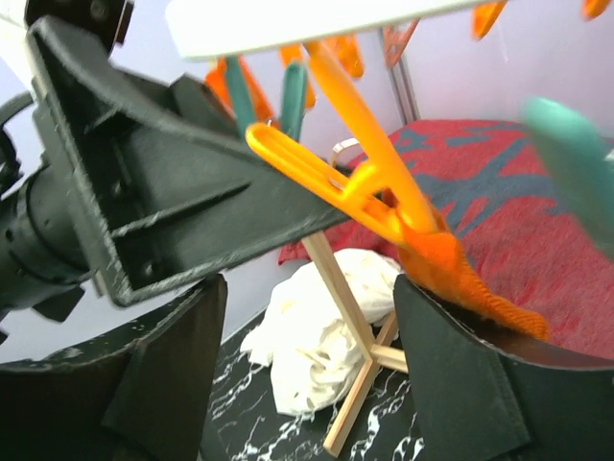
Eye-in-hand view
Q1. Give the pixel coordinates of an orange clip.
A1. <356, 183>

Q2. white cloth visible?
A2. yep

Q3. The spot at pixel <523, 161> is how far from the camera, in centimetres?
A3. approx. 48.9 cm

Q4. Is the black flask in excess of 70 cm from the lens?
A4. no black flask in view

